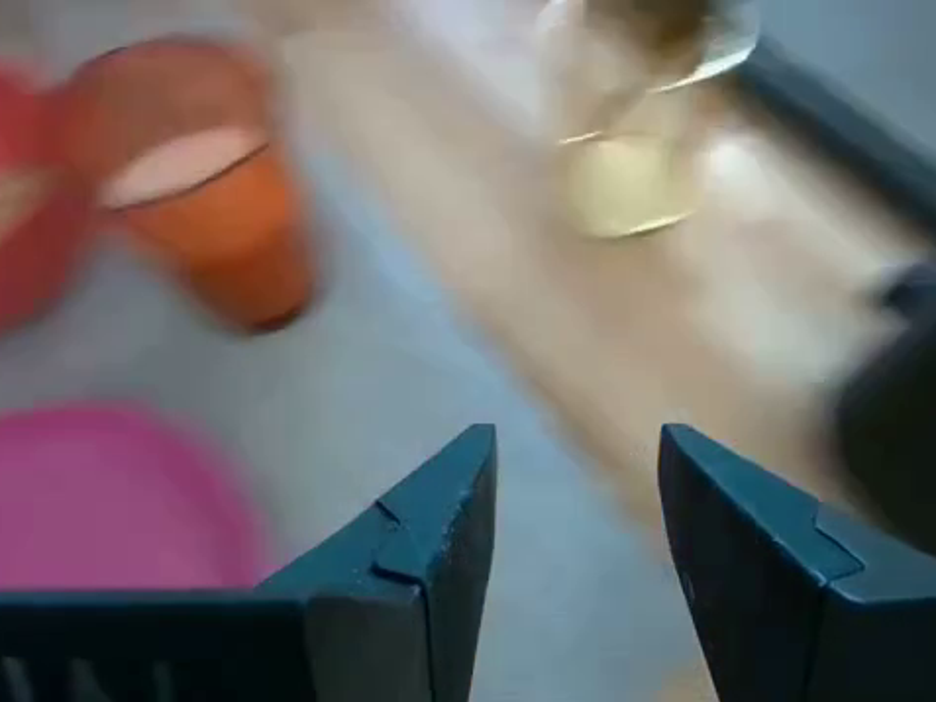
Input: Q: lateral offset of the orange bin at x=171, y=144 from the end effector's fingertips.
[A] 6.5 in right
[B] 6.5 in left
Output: B
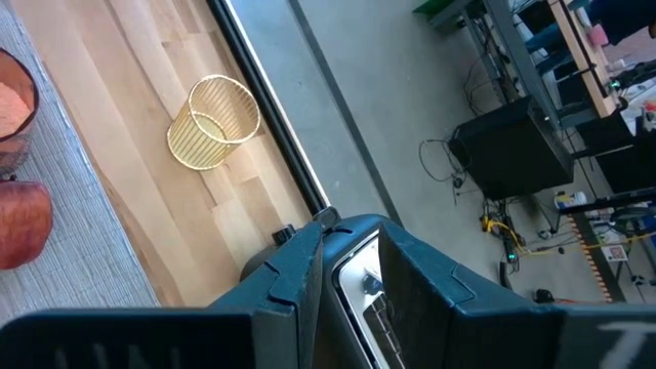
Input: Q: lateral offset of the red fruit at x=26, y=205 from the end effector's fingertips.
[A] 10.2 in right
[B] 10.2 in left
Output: B
